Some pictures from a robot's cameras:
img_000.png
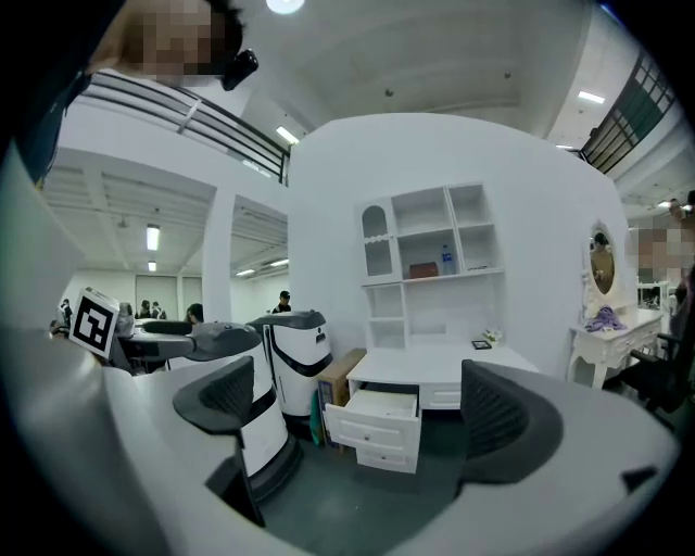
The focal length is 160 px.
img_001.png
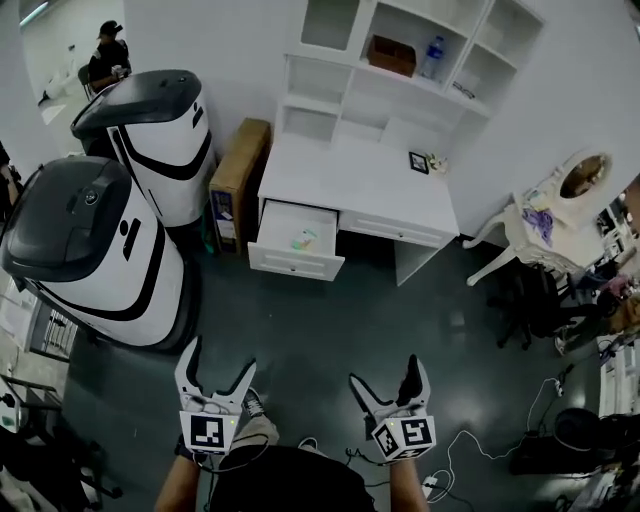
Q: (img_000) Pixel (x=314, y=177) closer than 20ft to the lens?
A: yes
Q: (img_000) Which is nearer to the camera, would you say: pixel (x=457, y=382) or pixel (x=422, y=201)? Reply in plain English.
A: Depth-wise, of pixel (x=457, y=382) and pixel (x=422, y=201), the nearer is pixel (x=457, y=382).
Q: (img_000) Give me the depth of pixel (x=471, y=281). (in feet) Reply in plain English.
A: The depth of pixel (x=471, y=281) is 3.9ft.
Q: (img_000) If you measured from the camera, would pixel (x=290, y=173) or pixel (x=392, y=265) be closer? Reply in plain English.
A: Checking pixel (x=290, y=173) against pixel (x=392, y=265), the one with less depth is pixel (x=392, y=265).
